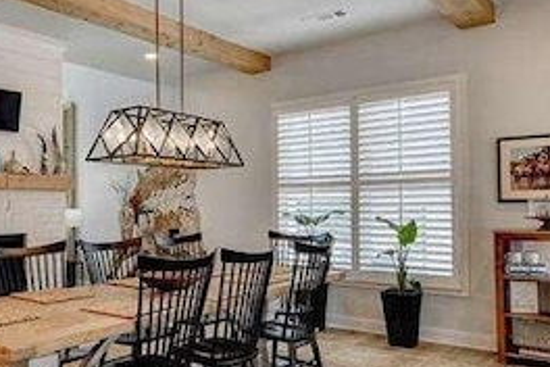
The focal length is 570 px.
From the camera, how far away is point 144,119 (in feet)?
10.7

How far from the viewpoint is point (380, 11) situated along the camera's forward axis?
5.25 m

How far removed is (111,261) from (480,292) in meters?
3.21

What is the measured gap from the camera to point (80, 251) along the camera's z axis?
13.4 feet

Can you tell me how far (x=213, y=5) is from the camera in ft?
15.8

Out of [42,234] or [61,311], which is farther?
[42,234]

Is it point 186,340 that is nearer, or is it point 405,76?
point 186,340

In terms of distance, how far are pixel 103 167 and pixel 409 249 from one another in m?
5.40

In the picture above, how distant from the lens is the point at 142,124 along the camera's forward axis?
10.7 ft

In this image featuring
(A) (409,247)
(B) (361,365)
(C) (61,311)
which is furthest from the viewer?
(A) (409,247)

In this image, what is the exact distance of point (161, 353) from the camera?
9.48 ft

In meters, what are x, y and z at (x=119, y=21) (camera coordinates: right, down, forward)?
(-1.30, -1.32, 4.55)

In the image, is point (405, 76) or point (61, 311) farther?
point (405, 76)

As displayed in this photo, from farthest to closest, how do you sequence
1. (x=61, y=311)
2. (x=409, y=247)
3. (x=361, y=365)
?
(x=409, y=247), (x=361, y=365), (x=61, y=311)

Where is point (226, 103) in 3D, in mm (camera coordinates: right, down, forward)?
(-645, -944, 6828)

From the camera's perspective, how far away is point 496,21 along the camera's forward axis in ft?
17.5

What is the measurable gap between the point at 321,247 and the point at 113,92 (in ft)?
20.4

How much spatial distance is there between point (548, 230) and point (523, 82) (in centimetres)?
125

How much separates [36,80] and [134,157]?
260 cm

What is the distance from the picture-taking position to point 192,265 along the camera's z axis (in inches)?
101

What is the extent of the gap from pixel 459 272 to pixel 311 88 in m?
2.34

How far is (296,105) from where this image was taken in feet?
20.5

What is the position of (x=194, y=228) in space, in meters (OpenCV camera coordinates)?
(-1.05, 0.57, 6.98)
